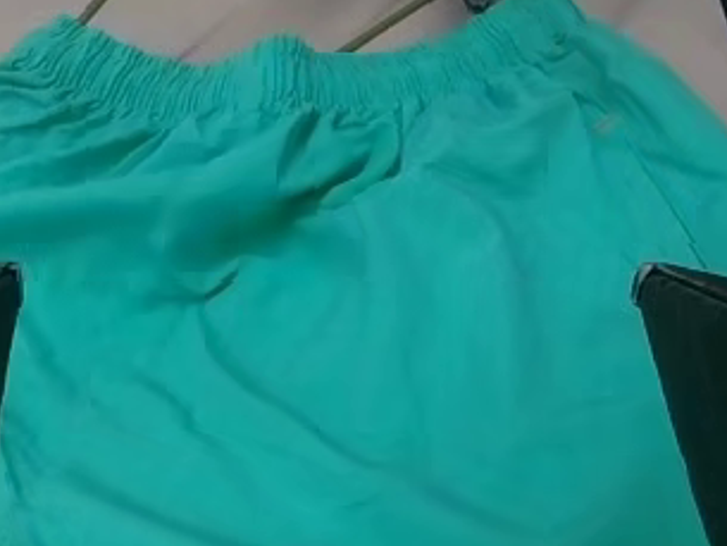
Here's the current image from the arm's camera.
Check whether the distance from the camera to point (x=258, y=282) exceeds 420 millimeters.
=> no
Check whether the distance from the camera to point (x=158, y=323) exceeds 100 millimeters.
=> yes
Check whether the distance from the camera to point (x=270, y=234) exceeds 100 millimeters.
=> yes
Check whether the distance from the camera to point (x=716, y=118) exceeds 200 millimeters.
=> yes
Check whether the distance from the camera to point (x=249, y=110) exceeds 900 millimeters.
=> no
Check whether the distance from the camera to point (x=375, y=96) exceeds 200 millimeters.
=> yes
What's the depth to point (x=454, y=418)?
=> around 278 millimeters
